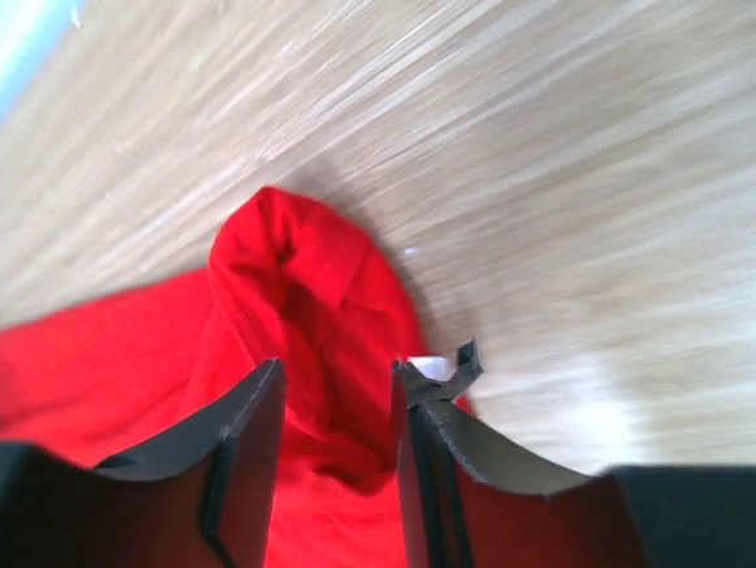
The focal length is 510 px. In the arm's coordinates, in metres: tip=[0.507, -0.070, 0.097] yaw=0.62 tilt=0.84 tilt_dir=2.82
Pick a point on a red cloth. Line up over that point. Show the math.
Red cloth: pixel (296, 287)
Going straight down, the gripper lands at: (441, 318)
Gap right in the picture ≈ -0.062 m
Gap up in the picture ≈ 0.009 m
Picture right, in the arm's axes = (cos(yaw), sin(yaw)) = (cos(0.62), sin(0.62)) = (0.814, 0.581)
Picture up, in the arm's axes = (-sin(yaw), cos(yaw)) = (-0.581, 0.814)
Move = gap right × picture right + gap up × picture up = -0.062 × (0.814, 0.581) + 0.009 × (-0.581, 0.814) = (-0.056, -0.029) m
Goal = tip + move = (0.507, -0.070) + (-0.056, -0.029) = (0.451, -0.099) m
Length of the move = √((-0.056)² + (-0.029)²) = 0.063 m
Lined up before moving (within 0.02 m)? 0.063 ≥ 0.02, so no
